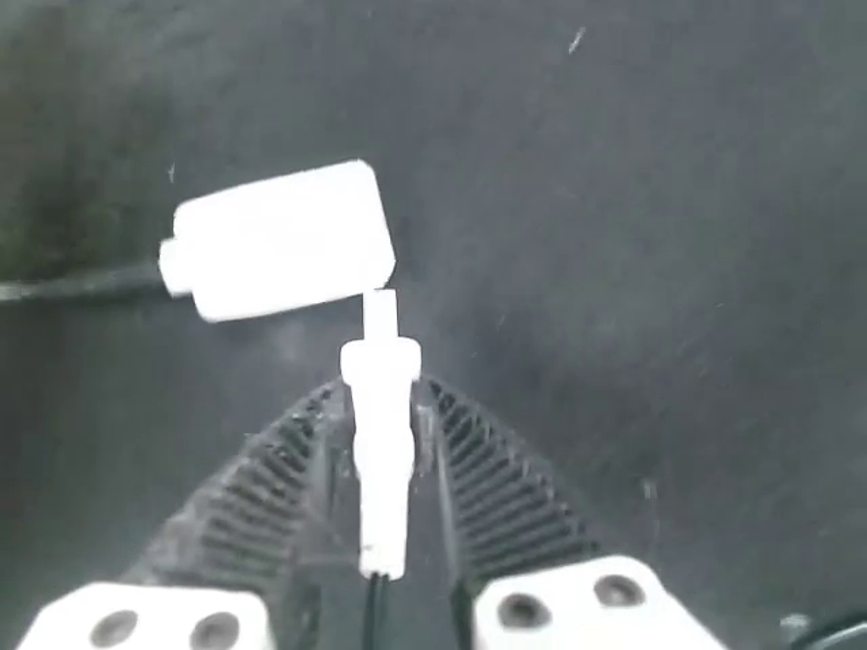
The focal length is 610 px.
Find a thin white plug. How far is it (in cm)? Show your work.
Location: (379, 454)
Endpoints: (380, 290), (380, 574)
Apparent size = 574 − 290 = 284 px
True size ≈ 5.5 cm
Distance = focal length × true size ÷ apparent size = 610 × 5.5 ÷ 284 = 11.8 cm
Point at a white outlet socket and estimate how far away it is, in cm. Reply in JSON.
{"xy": [281, 245], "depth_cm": 14.6}
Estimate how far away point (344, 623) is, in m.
0.180
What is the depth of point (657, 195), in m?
0.166
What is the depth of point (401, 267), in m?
0.167
